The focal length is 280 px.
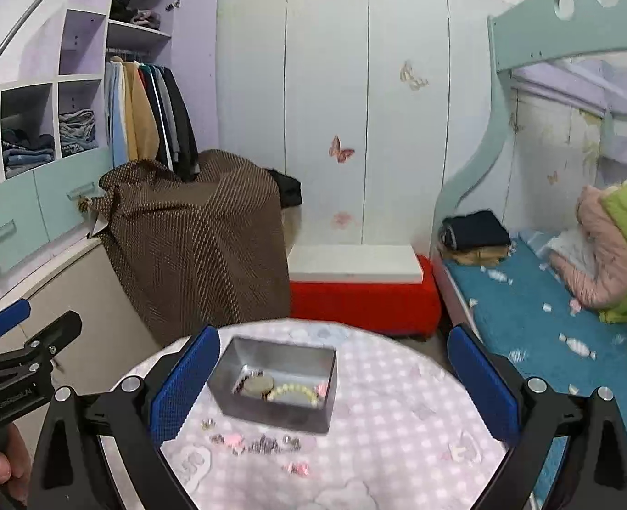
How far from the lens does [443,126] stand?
1.157m

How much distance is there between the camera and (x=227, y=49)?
1.102 m

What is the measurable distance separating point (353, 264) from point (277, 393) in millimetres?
986

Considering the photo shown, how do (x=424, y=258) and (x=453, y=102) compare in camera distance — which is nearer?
(x=453, y=102)

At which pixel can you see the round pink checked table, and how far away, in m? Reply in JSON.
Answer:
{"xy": [402, 452], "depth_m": 0.259}

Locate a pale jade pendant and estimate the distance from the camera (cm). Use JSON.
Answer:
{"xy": [260, 383], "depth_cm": 36.0}

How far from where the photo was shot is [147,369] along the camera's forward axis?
0.382 m

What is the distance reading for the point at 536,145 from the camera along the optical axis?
1.078m

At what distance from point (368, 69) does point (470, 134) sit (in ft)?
1.924

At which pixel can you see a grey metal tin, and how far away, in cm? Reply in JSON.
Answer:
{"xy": [322, 420], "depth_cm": 27.7}

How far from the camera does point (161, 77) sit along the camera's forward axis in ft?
3.196

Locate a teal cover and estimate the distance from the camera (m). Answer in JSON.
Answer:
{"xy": [563, 328], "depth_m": 0.694}

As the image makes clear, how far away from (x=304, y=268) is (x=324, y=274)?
4.16 inches

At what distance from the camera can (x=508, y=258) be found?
45.31 inches

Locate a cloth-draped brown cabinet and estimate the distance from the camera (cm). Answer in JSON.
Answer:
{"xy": [196, 246], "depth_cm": 71.7}

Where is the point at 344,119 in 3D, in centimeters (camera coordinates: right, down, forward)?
(13.6, -63.4, 122.2)

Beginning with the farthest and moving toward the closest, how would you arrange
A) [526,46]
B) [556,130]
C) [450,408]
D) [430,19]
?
[556,130], [430,19], [526,46], [450,408]

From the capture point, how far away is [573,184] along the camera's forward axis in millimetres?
1100

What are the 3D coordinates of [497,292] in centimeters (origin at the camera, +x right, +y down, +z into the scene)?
(71.7, 15.4, 93.9)

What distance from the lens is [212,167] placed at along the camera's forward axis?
1.157 meters

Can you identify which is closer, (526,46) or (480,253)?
(526,46)

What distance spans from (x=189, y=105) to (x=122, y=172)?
0.571 metres

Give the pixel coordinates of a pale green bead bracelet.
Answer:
(294,393)
